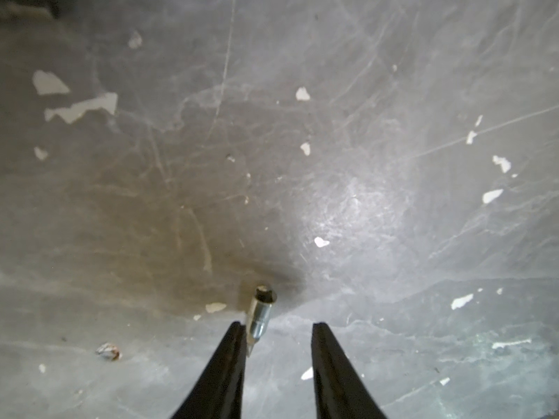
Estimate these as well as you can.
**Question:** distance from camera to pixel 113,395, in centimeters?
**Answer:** 11.4 centimeters.

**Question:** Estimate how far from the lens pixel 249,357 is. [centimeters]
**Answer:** 11.7 centimeters.

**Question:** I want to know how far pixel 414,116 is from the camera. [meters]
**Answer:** 0.092 meters.

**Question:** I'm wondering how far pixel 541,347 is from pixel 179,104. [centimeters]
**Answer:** 23.5 centimeters.

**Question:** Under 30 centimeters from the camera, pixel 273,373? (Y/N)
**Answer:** Y.

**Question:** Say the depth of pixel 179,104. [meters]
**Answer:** 0.080 meters.

